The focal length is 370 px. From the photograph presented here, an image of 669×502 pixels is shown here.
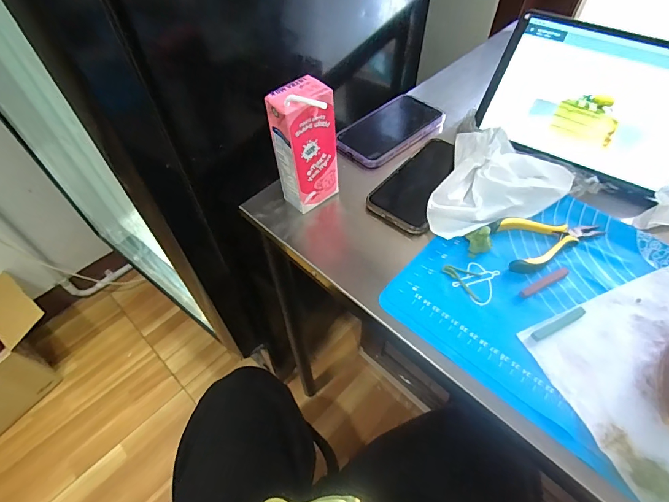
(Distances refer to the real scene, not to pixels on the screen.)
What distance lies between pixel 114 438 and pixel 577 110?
1.210 meters

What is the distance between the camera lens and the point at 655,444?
28.4 cm

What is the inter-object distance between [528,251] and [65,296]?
1.293 meters

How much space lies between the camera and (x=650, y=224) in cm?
40.4

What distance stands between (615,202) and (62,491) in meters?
1.274

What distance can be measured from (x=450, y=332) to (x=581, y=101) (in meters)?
0.330

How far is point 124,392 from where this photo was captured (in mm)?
1049

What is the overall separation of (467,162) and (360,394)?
798 mm

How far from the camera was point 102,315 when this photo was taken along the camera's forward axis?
1185 mm

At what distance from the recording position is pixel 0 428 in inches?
37.68

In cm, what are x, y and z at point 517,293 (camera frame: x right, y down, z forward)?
(17.7, 4.1, 36.3)

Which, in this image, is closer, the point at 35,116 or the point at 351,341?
the point at 35,116

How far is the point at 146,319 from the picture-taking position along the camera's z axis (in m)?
1.181

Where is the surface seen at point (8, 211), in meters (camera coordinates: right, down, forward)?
(-0.839, -0.102, 0.961)

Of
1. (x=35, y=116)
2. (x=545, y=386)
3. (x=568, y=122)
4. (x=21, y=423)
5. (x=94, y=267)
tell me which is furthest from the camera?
(x=94, y=267)

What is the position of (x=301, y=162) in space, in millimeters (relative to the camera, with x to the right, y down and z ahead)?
(-34, -90, 377)

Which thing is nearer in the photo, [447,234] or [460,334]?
[460,334]

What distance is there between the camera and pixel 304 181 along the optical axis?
398 millimetres

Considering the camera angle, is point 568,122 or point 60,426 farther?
point 60,426

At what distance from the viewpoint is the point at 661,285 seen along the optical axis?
363mm

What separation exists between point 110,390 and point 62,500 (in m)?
0.261

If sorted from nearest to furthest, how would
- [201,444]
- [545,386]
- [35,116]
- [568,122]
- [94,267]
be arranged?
[545,386] → [568,122] → [201,444] → [35,116] → [94,267]

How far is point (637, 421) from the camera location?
292mm
